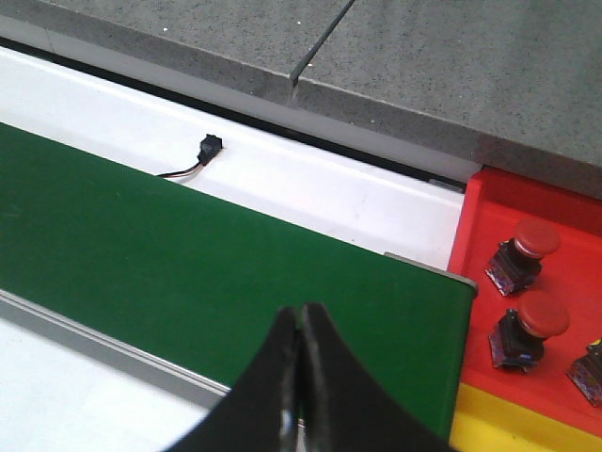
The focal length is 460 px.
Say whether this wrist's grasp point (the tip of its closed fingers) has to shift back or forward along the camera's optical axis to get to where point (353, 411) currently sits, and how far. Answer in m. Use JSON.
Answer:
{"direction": "back", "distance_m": 0.047}

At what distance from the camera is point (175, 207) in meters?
0.407

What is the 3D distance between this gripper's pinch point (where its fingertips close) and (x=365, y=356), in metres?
0.229

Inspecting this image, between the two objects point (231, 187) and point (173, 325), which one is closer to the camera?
point (173, 325)

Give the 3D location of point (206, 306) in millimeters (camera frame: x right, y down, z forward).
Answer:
(-69, 69, 349)

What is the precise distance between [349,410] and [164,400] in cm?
34.3

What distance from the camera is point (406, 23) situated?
59.1cm

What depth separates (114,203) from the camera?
40.8cm

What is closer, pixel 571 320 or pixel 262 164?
pixel 571 320

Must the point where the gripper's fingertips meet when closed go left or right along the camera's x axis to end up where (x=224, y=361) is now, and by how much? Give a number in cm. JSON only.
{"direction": "left", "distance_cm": 5.4}

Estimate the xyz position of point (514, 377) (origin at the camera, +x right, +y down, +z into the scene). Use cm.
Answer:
(18.1, 13.5, 39.1)

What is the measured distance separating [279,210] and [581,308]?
30.7cm

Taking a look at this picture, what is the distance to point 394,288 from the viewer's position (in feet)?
1.201

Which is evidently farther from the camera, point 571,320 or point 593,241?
point 593,241

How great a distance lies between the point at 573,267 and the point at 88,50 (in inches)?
24.77

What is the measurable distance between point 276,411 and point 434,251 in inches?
16.99

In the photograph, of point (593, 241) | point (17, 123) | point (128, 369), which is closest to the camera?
point (128, 369)

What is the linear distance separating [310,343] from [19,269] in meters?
0.349

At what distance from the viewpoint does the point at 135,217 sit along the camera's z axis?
1.311ft

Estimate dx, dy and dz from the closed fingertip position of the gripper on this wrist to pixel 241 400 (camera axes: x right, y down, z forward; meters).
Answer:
(-0.012, -0.003, -0.044)

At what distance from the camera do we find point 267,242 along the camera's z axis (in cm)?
38.8

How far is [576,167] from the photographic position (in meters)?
0.443

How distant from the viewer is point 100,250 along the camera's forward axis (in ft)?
1.234

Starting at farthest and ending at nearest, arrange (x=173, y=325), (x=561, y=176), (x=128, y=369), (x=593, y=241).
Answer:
(x=593, y=241) > (x=561, y=176) > (x=128, y=369) > (x=173, y=325)

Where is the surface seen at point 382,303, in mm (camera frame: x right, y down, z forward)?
(65, 68, 358)

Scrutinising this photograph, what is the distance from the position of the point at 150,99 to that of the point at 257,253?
335mm

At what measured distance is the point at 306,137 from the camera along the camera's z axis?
0.576m
